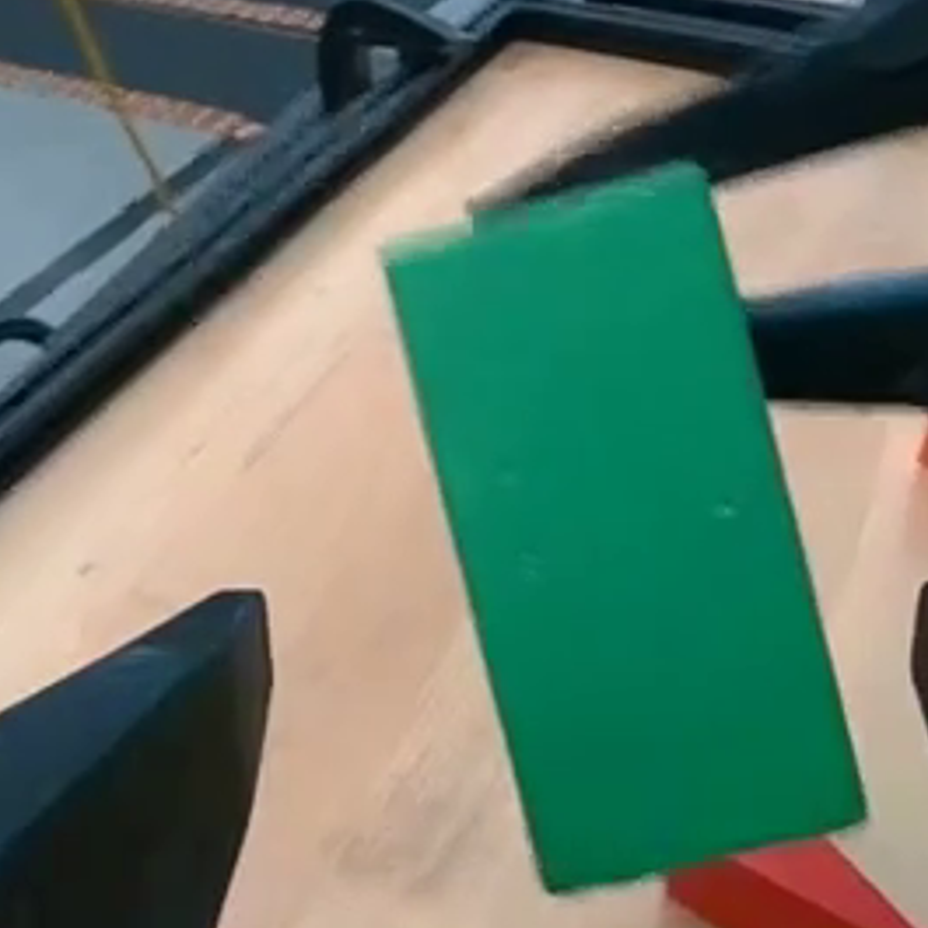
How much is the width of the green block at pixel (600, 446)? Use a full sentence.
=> The estimated width of the green block at pixel (600, 446) is 3.0cm.
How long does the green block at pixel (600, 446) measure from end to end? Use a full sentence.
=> A ruler laid along the green block at pixel (600, 446) would read about 6.1cm.
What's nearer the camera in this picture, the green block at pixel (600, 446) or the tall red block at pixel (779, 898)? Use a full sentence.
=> In the comparison between the green block at pixel (600, 446) and the tall red block at pixel (779, 898), the closer to the camera is the green block.
